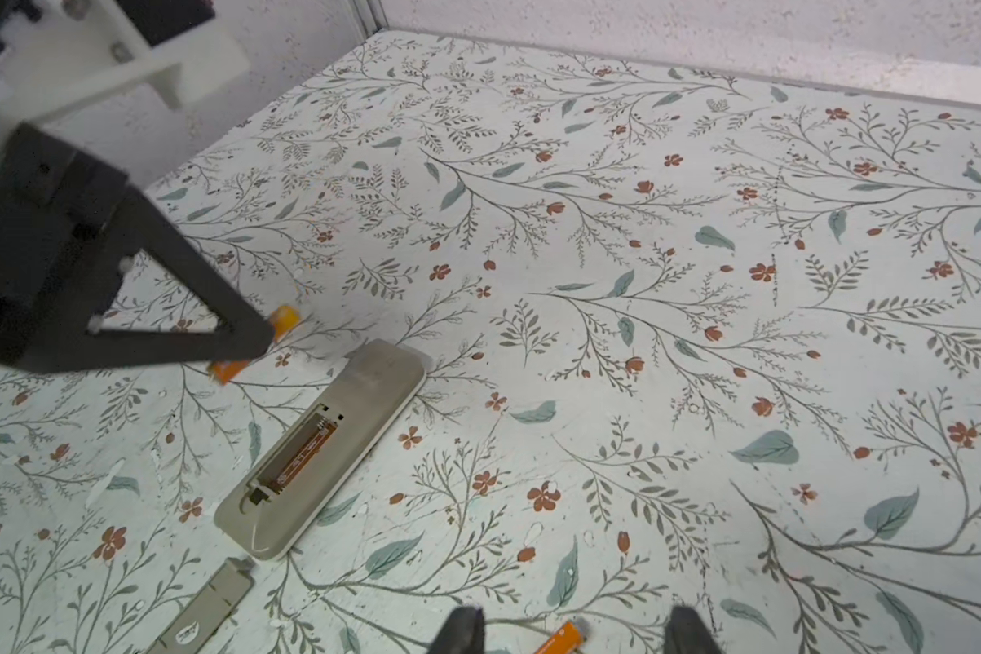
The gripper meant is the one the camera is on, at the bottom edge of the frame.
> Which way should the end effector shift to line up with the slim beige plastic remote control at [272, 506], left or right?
left
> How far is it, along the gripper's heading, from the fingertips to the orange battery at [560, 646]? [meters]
about 0.094 meters
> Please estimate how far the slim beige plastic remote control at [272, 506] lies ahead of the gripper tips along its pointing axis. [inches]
about 6.3 inches
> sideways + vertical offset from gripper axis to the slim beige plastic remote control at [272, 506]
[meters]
0.157 meters left / 0.124 meters down
